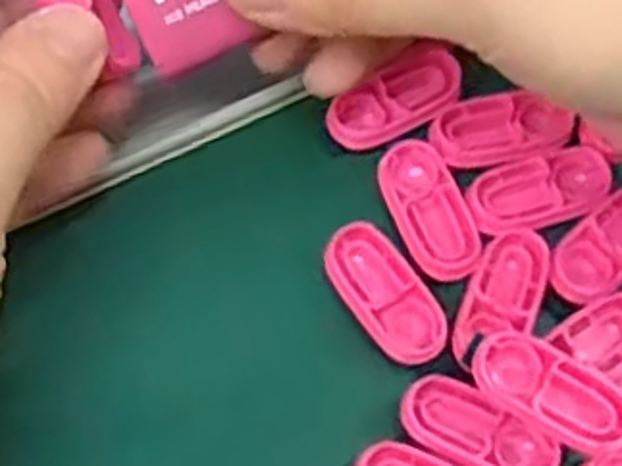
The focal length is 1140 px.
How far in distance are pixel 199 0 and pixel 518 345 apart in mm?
96

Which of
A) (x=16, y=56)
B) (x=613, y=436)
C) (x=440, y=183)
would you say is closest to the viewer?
(x=16, y=56)

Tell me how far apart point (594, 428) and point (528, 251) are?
0.145 feet

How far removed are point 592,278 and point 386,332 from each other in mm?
48

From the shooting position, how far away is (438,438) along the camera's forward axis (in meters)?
0.240

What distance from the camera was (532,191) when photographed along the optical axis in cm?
26.3

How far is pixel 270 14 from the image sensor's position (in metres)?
0.225

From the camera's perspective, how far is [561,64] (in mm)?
206

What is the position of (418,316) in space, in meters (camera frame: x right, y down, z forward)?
(0.024, 0.018, 0.251)

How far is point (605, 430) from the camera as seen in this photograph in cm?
23.4

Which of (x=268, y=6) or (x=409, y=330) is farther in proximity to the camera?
(x=409, y=330)

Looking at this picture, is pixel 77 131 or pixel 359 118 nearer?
pixel 77 131

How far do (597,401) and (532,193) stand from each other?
0.052 m

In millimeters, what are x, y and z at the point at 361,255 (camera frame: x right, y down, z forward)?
(11, 5, 256)

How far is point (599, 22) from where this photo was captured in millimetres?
199

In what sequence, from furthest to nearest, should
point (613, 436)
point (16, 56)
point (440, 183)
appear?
point (440, 183), point (613, 436), point (16, 56)

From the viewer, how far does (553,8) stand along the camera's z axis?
7.91 inches

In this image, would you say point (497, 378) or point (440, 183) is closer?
point (497, 378)

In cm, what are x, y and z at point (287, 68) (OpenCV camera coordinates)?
(-0.5, -3.6, 25.1)

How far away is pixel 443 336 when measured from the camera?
0.822 ft

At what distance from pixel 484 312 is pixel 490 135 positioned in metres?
0.044

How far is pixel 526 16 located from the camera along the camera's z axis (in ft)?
0.668
